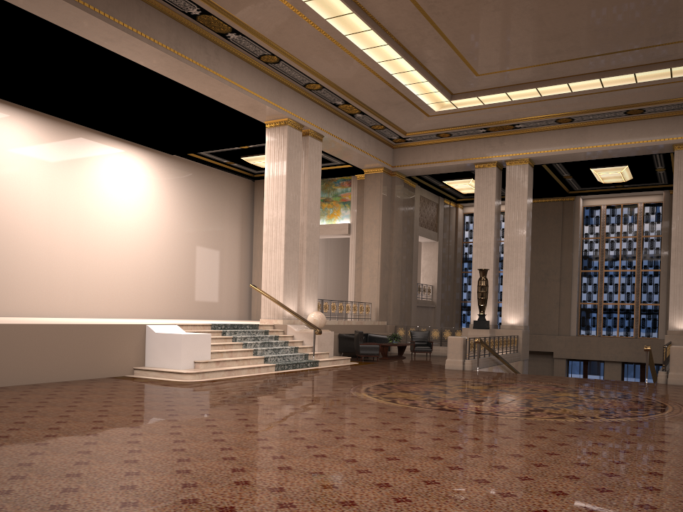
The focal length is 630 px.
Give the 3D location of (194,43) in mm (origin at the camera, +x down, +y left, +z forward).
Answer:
(-4426, 3082, 13695)

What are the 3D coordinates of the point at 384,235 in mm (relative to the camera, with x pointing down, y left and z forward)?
(-709, -1504, 21890)

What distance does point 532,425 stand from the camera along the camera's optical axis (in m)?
7.22

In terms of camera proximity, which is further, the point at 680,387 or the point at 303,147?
the point at 303,147

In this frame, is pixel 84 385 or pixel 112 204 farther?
pixel 112 204

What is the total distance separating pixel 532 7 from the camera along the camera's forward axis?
1298 cm

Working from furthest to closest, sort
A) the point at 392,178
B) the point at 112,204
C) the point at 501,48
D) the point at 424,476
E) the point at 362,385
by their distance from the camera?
the point at 392,178, the point at 112,204, the point at 501,48, the point at 362,385, the point at 424,476

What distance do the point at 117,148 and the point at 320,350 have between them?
8.86m

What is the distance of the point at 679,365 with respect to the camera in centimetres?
1278

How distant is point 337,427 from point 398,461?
5.53ft

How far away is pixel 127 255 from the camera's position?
62.9 ft

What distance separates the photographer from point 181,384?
10439 millimetres

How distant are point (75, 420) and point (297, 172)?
11338 mm

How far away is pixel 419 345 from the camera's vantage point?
19935mm

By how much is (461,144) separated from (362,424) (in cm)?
1561

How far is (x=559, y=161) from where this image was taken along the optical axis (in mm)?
20305

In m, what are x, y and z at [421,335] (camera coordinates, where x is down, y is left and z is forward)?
(2.57, -2.59, 20.19)

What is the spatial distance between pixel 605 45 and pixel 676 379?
7506mm

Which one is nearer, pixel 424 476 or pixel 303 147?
pixel 424 476

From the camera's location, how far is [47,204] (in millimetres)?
16927

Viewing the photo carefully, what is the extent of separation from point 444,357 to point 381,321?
271 cm

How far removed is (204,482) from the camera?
4377 millimetres

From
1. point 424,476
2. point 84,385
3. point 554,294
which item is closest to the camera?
point 424,476
